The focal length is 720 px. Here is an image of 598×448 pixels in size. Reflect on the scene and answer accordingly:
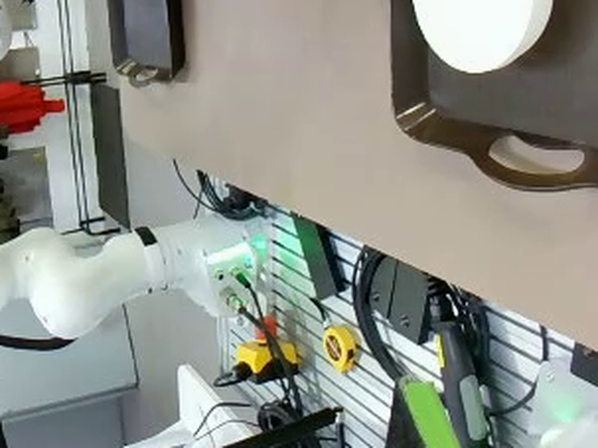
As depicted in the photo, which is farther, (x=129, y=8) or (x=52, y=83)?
(x=52, y=83)

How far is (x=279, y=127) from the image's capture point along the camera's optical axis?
0.814 metres

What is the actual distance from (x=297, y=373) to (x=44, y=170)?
3113 millimetres

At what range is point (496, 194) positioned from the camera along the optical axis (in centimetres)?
54.5

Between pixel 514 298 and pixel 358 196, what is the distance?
21.2cm

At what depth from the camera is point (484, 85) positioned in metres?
0.528

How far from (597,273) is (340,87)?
325mm

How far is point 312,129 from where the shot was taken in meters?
0.750

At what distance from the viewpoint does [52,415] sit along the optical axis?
442.4 cm

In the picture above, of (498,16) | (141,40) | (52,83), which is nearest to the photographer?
(498,16)

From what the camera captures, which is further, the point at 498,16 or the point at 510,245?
the point at 510,245

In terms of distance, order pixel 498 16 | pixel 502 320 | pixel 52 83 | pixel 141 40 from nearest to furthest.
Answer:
1. pixel 498 16
2. pixel 502 320
3. pixel 141 40
4. pixel 52 83

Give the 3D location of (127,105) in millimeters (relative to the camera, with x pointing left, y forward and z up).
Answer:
(316, 1292, 221)

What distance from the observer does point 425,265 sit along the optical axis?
0.637 meters

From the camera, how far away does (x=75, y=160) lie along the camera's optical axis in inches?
155.70

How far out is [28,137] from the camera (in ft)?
12.458

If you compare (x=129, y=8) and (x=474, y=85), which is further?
(x=129, y=8)

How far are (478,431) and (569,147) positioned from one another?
0.407 metres

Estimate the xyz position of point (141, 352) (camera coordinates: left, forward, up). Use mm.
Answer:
(973, 4357, -809)

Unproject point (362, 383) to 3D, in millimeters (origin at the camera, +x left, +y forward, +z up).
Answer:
(-95, 1027, -232)

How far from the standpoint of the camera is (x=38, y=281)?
106.6 cm

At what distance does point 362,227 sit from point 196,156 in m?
0.406

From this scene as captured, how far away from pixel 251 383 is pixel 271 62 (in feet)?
2.196
